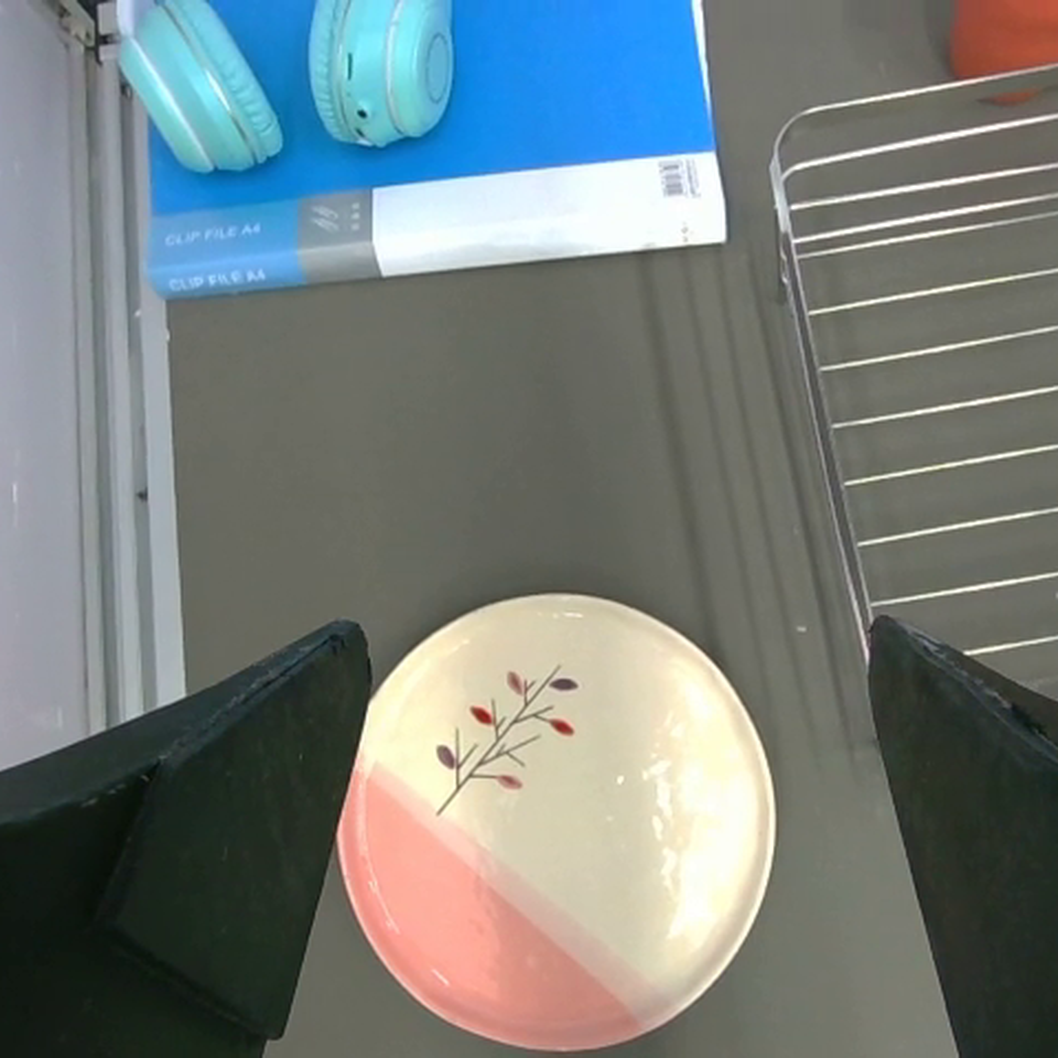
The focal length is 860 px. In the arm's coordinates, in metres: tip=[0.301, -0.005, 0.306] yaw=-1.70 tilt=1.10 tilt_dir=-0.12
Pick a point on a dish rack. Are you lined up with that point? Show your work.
Dish rack: at (1045, 287)
Where the gripper would land if it went straight down: (642, 697)
Offset right in the picture ~ 0.217 m
Offset up in the picture ~ 0.213 m
Picture right, in the arm's axes = (cos(yaw), sin(yaw)) = (cos(-1.70), sin(-1.70)) = (-0.129, -0.992)
Picture up, in the arm's axes = (-sin(yaw), cos(yaw)) = (0.992, -0.129)
Move = offset right * picture right + offset up * picture up = 0.217 * (-0.129, -0.992) + 0.213 * (0.992, -0.129) = (0.183, -0.243) m
New position = tip + move = (0.301, -0.005) + (0.183, -0.243) = (0.484, -0.248) m
Distance to move = sqrt(0.183**2 + (-0.243)**2) = 0.304 m
Lined up (within 0.02 m)? 0.304 >= 0.02, so no
